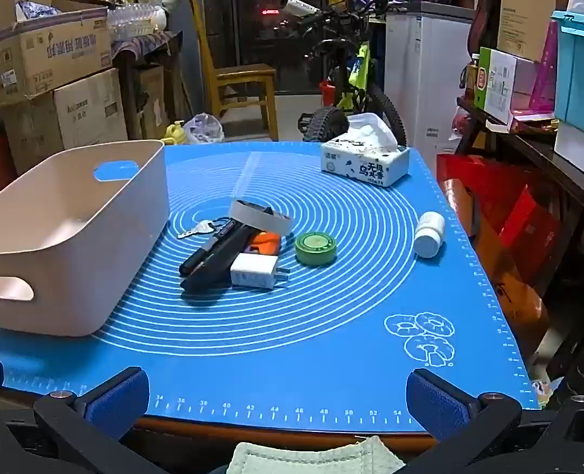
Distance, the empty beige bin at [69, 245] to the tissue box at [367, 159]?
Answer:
486mm
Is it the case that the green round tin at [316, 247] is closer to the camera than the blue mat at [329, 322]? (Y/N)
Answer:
N
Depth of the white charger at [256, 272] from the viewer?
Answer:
428mm
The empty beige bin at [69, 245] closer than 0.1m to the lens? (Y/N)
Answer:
N
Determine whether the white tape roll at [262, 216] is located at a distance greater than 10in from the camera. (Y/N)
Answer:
Y
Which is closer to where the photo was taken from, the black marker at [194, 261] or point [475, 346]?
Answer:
point [475, 346]
